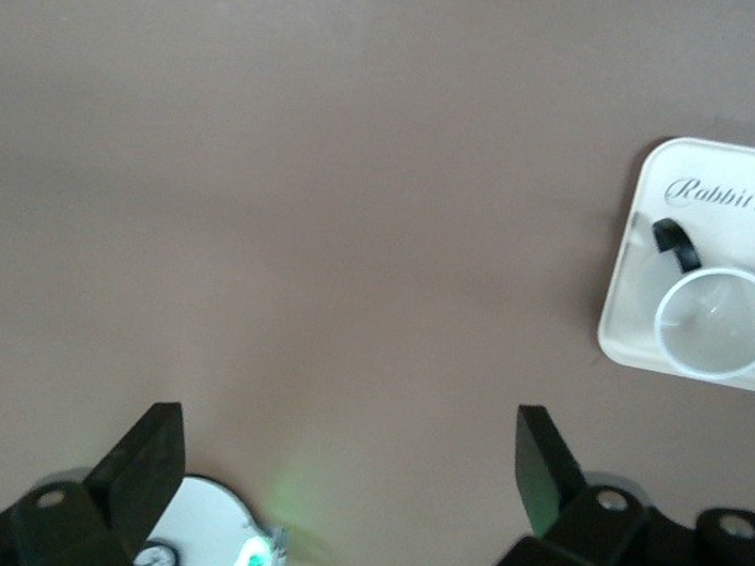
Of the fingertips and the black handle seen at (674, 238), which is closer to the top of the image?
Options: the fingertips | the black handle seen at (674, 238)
the black handle seen at (674, 238)

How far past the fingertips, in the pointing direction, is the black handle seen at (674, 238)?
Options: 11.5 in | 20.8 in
11.5 in

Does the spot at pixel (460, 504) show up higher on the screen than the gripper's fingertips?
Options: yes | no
no

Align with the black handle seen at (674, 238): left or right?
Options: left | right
right

